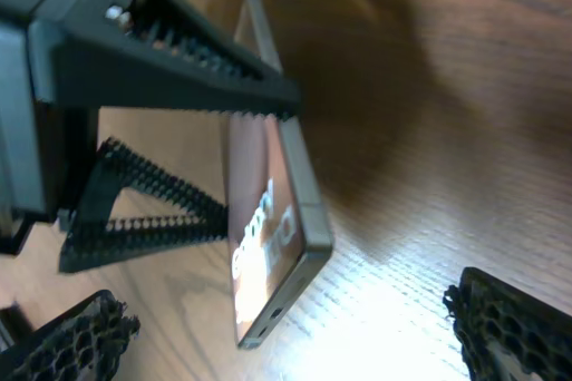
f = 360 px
Along the gripper's pointing direction, the flat dark brown-black phone at (273, 225) lies ahead of the fingertips by 27 millimetres.
Lining up the fingers on the flat dark brown-black phone at (273, 225) means moving them 1 millimetre left and 9 millimetres up.
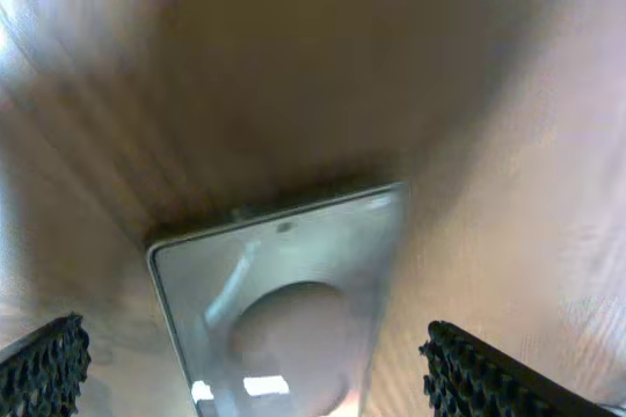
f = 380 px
Along the gripper's pointing direction, the phone at (273, 324) lies ahead of the fingertips by 33 millimetres.
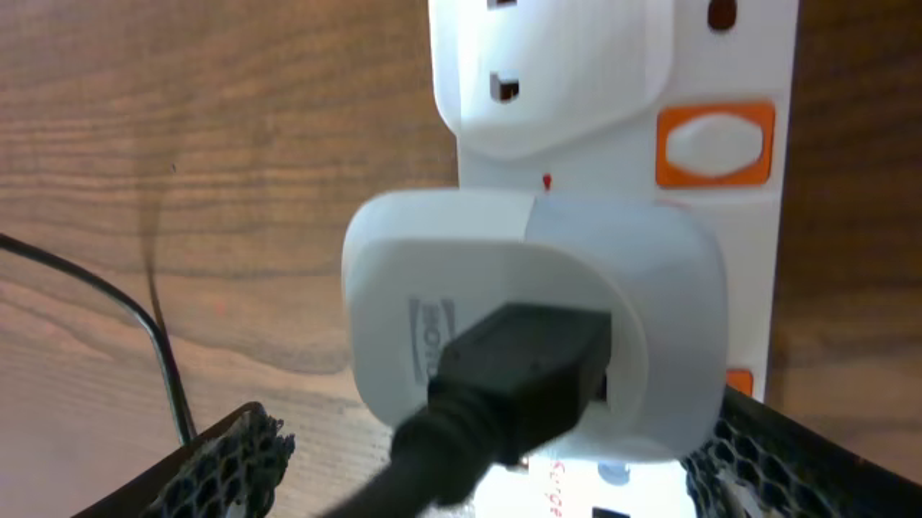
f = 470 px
Along the gripper's pointing direction, the orange switch at (716, 144) lies ahead of the fingertips by 18 millimetres.
